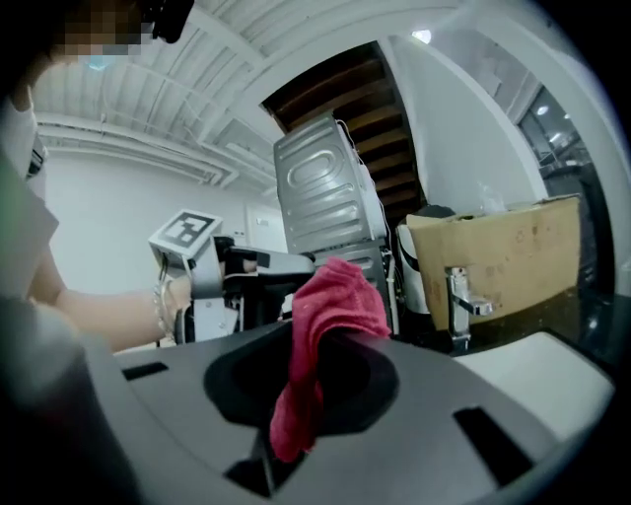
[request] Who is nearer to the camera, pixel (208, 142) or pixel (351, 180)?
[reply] pixel (351, 180)
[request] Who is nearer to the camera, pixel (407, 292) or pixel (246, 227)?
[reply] pixel (407, 292)
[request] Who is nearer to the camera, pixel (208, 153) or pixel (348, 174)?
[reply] pixel (348, 174)
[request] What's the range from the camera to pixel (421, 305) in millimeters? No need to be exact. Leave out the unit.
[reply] 944
